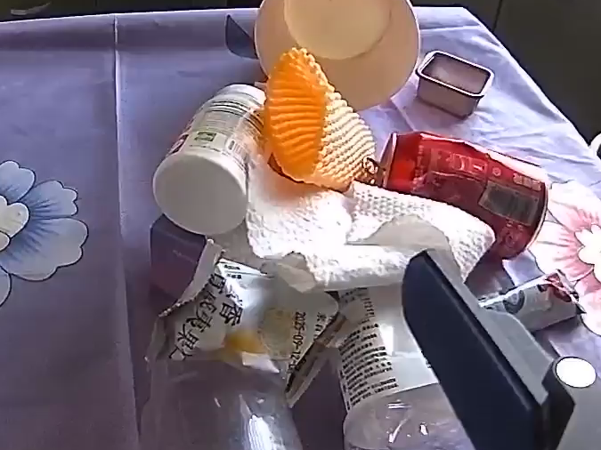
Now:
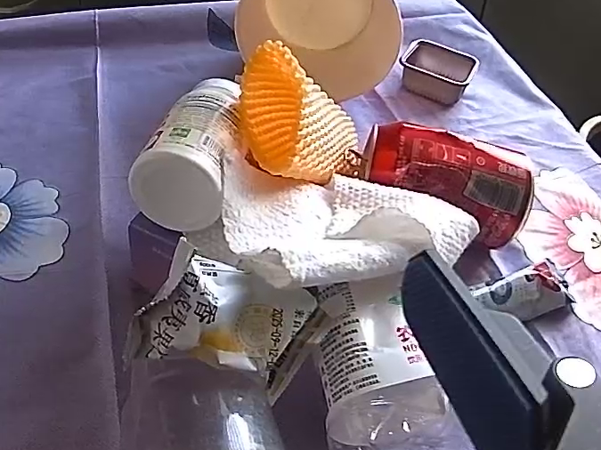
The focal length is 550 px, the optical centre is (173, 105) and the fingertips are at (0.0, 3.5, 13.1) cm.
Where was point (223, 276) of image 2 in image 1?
[247, 279]
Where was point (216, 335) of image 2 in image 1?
[240, 337]
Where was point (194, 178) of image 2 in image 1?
[220, 182]
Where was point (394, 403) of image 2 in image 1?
[412, 406]
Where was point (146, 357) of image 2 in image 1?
[169, 358]
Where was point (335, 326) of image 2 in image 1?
[354, 331]
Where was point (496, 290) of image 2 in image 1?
[508, 299]
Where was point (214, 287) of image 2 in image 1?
[239, 290]
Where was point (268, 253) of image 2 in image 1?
[292, 257]
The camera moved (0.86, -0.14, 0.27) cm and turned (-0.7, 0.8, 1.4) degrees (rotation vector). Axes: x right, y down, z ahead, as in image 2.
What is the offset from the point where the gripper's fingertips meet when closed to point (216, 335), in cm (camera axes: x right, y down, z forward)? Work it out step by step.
Match in image 1: (240, 337)
Lens distortion: too large to triangulate
Estimated depth ≈ 19.1 cm
Right of the camera ≈ 1.6 cm
Down from the camera ≈ 8.5 cm
From the fingertips = (right, down, depth) − fingertips = (1.6, 8.5, 19.1) − (0.0, 3.5, 13.1) = (1.6, 5.0, 6.0) cm
Would the fingertips close on that exact spot? no
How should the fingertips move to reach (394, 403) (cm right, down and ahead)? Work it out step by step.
Match in image 1: (412, 406)
Lens distortion: too large to triangulate
Estimated depth ≈ 18.1 cm
Right of the camera ≈ 8.8 cm
Down from the camera ≈ 11.8 cm
From the fingertips = (right, down, depth) − fingertips = (8.8, 11.8, 18.1) − (0.0, 3.5, 13.1) = (8.8, 8.3, 5.0) cm
Would the fingertips close on that exact spot? no
